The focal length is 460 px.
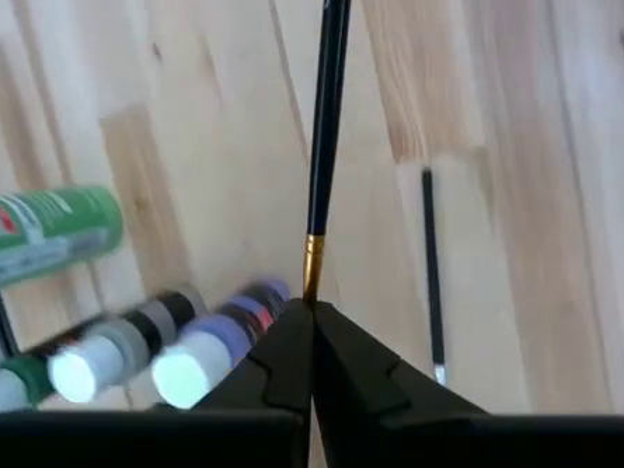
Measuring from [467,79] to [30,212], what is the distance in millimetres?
232

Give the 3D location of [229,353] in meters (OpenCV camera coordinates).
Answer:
(-0.037, 0.053, 0.198)

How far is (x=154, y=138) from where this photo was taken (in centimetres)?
27.7

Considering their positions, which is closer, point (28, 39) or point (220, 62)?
point (220, 62)

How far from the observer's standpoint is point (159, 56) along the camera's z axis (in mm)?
266

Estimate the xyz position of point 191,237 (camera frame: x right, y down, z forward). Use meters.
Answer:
(-0.077, 0.002, 0.283)

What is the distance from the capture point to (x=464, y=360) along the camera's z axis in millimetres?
250

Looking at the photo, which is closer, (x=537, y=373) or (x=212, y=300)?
(x=537, y=373)

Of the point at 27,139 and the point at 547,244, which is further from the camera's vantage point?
the point at 27,139

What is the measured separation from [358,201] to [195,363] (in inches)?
4.80

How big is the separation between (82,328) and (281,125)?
192 mm

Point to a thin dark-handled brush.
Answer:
[326, 128]

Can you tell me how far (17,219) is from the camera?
8.70 inches

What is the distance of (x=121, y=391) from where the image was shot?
32.4 cm

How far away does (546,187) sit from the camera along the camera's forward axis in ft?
0.74

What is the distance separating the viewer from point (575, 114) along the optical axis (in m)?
0.22

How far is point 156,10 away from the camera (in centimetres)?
26.1

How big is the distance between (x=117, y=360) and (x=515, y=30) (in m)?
0.24
